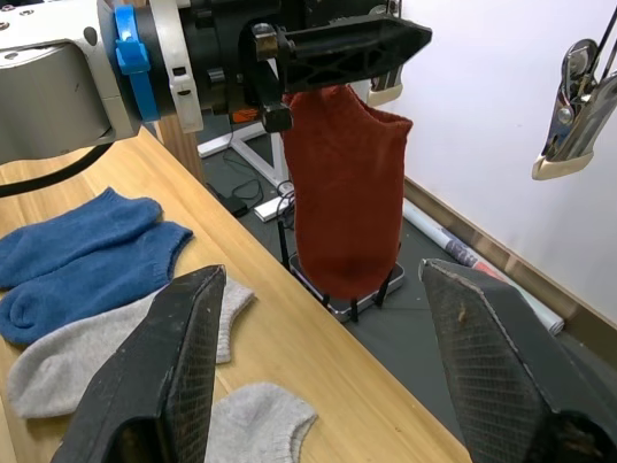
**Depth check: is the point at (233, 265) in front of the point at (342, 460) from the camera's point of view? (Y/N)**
N

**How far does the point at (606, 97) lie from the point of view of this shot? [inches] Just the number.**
7.6

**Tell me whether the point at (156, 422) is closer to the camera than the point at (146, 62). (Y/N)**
Y

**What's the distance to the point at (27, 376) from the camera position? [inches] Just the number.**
13.6

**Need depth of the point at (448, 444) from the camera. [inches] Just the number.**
12.3

